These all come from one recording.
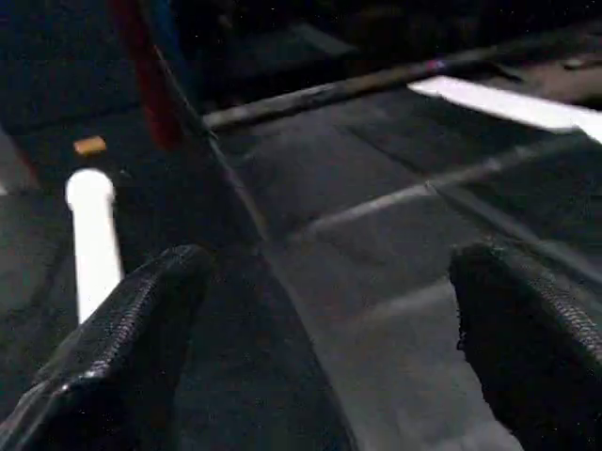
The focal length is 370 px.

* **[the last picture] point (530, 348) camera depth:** 6.7 centimeters
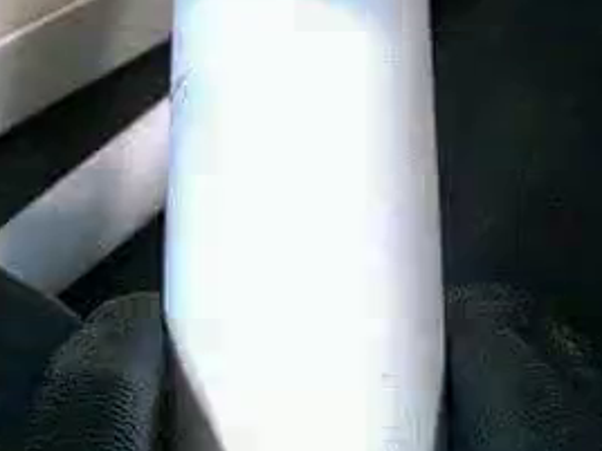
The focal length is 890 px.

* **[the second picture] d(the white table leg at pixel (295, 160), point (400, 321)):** 2.2 centimeters
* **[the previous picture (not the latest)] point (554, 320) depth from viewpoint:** 6.2 centimeters
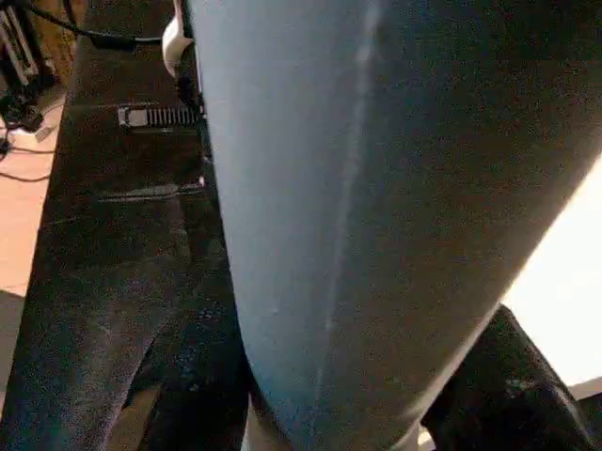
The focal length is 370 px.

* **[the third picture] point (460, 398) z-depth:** 7.3 centimeters
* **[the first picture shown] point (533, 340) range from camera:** 6.6 centimeters
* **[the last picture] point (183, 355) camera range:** 6.7 centimeters
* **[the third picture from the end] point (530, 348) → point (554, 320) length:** 0.8 centimeters
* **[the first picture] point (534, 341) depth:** 6.6 centimeters
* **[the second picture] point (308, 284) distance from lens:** 10.0 centimeters
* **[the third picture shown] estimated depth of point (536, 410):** 6.3 centimeters
